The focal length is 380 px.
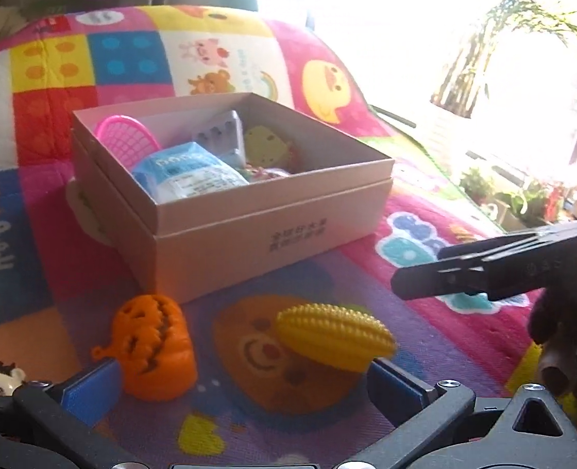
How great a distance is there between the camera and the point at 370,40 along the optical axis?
2.206m

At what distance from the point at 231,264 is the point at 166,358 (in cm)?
8.2

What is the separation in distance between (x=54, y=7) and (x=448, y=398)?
1102 mm

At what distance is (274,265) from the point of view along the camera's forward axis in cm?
25.6

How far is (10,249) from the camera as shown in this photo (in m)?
0.226

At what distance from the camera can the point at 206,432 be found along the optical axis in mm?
154

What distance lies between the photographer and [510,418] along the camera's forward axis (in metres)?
0.070

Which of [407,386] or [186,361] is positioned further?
[186,361]

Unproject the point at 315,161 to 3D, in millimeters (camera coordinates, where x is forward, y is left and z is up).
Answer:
(353, -26, 68)

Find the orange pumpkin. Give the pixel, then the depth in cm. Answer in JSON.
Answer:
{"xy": [155, 347], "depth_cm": 15.7}

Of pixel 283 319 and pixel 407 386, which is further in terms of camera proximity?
pixel 283 319

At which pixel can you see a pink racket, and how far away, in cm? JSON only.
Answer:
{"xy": [128, 140], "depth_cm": 30.3}

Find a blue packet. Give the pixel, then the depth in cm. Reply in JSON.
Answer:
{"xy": [185, 173], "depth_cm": 25.3}

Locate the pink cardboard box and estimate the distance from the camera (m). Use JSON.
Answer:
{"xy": [241, 215], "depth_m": 0.216}

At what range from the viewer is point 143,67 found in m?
0.425

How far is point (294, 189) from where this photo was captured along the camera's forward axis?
0.769 ft

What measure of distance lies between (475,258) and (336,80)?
0.556 metres

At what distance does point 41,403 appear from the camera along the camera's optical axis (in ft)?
0.230

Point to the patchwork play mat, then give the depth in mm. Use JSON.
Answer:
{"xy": [51, 96], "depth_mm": 342}

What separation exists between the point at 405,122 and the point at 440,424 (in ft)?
7.606

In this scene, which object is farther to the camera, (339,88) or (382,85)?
(382,85)

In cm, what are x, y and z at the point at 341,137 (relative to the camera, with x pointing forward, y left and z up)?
(32.8, -4.7, 8.5)

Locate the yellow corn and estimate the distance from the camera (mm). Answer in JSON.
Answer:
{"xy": [335, 337], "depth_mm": 186}
